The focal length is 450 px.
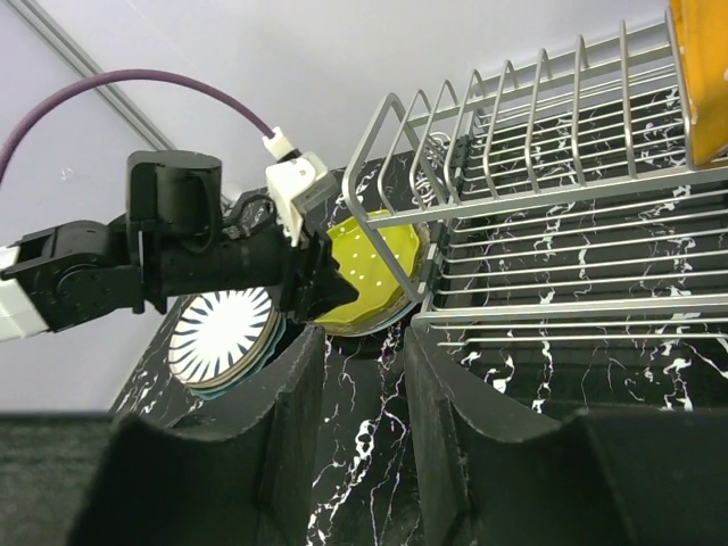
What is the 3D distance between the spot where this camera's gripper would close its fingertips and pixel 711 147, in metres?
0.222

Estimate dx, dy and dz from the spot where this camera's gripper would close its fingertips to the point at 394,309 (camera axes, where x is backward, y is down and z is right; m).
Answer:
(-0.398, 0.020, 0.033)

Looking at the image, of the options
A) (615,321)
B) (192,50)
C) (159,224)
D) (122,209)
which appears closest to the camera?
(159,224)

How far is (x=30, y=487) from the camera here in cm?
3.0

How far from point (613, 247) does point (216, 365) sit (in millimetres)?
536

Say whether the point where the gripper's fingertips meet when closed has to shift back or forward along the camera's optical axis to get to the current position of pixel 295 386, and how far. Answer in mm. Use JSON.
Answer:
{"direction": "back", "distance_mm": 57}

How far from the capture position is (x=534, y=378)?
1.458 feet

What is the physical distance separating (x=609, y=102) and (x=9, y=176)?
0.964 m

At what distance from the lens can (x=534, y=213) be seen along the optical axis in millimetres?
575

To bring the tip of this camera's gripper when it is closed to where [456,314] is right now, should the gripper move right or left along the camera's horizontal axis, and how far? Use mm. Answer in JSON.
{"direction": "right", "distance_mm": 85}

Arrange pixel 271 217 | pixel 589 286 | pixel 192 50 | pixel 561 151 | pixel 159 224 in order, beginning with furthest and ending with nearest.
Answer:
pixel 192 50 > pixel 561 151 > pixel 589 286 > pixel 271 217 > pixel 159 224

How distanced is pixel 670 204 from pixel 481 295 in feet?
0.744

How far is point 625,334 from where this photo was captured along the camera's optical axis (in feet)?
1.385

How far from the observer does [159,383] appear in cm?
75.1

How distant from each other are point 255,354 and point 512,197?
424 mm

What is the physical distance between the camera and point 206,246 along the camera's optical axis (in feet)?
1.166

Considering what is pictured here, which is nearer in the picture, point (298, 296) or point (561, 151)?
point (298, 296)

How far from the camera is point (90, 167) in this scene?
0.857 metres

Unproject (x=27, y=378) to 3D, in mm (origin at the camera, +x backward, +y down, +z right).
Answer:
(-758, 173, -587)

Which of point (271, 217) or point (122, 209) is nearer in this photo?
point (271, 217)

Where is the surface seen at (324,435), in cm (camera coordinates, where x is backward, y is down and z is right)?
(-52.6, 18.6, -5.2)

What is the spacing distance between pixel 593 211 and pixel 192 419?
555mm

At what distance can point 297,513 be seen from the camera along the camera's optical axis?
0.095 meters

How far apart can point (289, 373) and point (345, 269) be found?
0.541m

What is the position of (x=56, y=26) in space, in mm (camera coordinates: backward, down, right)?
(-799, -455, -566)

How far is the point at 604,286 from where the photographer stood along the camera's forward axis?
465mm

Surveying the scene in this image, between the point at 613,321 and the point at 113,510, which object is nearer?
the point at 113,510
